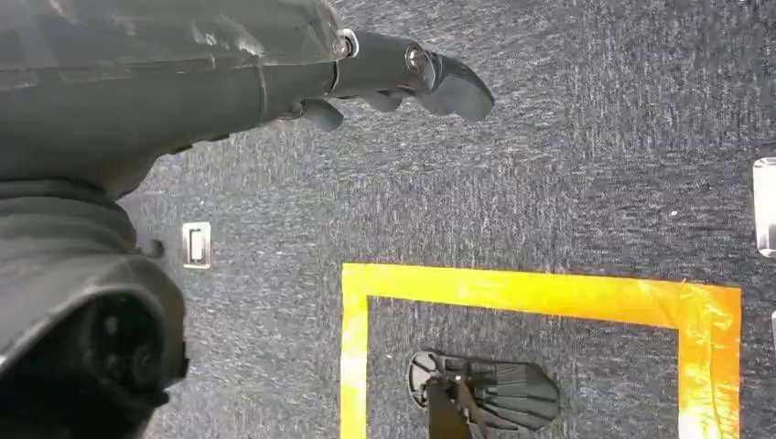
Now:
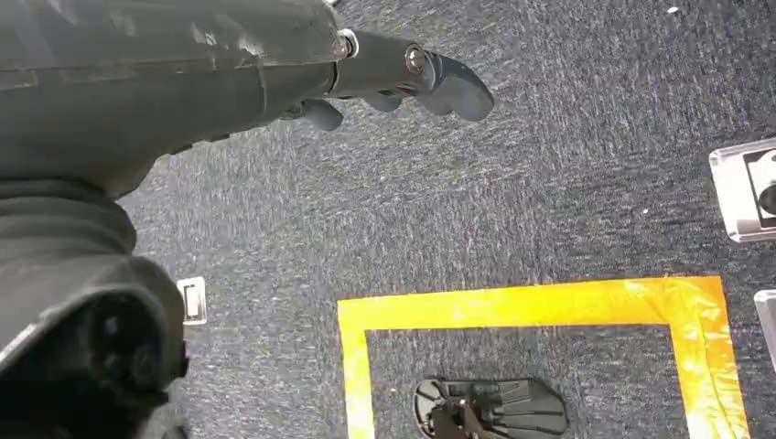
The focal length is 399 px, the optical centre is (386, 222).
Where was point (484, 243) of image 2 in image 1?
[500, 224]
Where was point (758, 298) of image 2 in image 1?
[774, 316]
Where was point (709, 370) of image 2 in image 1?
[711, 379]
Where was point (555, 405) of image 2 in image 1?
[548, 392]
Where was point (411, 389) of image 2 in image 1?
[407, 358]
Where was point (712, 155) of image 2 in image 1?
[757, 163]
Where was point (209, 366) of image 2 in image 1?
[209, 310]
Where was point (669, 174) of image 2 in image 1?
[706, 177]
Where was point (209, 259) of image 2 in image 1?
[216, 205]
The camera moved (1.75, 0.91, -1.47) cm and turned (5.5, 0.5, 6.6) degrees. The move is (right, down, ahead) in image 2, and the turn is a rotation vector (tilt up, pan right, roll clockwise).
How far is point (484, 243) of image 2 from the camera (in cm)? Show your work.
Same point in image 1: (500, 224)
Lens distortion: small
Corrected for the turn = (500, 224) rotated by (-5.5, -0.5, -6.6) degrees = (498, 249)
Shift in x = 498 − 484 = 14 px
Pixels from centre = 498 − 386 = 112 px
Depth = (focal length × move right − pixels from centre × move ahead) ÷ shift = (399 × 1.75 − 112 × (-1.47)) ÷ 14 = (698.25 − (-164.64)) ÷ 14 = 862.89 ÷ 14 = 61.6 cm
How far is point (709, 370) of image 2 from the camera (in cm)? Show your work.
Same point in image 1: (711, 379)
Lens distortion: small
Corrected for the turn = (711, 379) rotated by (-5.5, -0.5, -6.6) degrees = (736, 383)
Shift in x = 736 − 709 = 27 px
Pixels from centre = 736 − 386 = 350 px
Depth = (focal length × move right − pixels from centre × move ahead) ÷ shift = (399 × 1.75 − 350 × (-1.47)) ÷ 27 = (698.25 − (-514.5)) ÷ 27 = 1212.75 ÷ 27 = 44.9 cm
